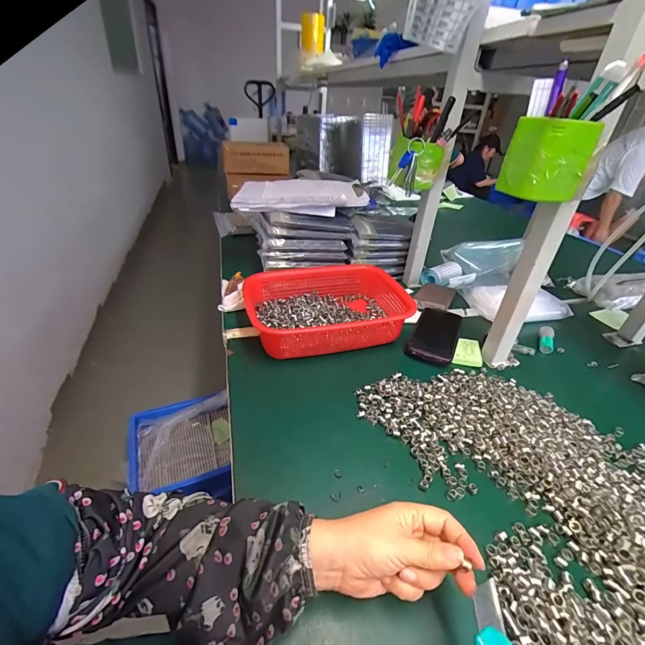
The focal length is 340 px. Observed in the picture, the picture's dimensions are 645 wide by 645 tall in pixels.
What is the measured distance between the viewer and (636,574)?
0.314 meters

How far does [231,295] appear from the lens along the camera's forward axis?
69.9cm

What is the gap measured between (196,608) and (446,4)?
2.908ft

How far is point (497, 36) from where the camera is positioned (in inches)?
21.32

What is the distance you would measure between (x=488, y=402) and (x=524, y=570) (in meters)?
0.209

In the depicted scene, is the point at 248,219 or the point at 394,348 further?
the point at 248,219

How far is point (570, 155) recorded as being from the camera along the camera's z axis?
0.375 meters

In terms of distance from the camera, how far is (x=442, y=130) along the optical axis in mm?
619

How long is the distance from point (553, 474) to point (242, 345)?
1.561ft

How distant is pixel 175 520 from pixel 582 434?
506 millimetres

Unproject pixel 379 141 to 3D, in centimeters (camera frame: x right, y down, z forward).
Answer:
(30.7, -96.9, 180.4)

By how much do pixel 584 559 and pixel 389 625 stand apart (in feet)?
0.692

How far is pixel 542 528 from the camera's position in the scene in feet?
1.168

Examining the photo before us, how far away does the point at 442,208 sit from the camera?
1.610 meters

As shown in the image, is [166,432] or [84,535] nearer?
[84,535]

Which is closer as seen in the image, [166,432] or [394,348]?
[394,348]

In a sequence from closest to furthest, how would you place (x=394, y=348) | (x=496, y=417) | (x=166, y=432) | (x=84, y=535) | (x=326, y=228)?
1. (x=84, y=535)
2. (x=496, y=417)
3. (x=394, y=348)
4. (x=326, y=228)
5. (x=166, y=432)

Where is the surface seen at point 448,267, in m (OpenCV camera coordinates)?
(0.315, -0.136, 0.841)

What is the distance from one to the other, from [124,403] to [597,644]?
5.964 ft

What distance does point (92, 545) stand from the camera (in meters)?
0.244

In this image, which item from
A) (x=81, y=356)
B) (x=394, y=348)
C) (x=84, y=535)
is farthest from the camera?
(x=81, y=356)

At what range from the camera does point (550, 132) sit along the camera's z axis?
364 mm

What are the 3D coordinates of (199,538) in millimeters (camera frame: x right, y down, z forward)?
(-103, 181, 282)
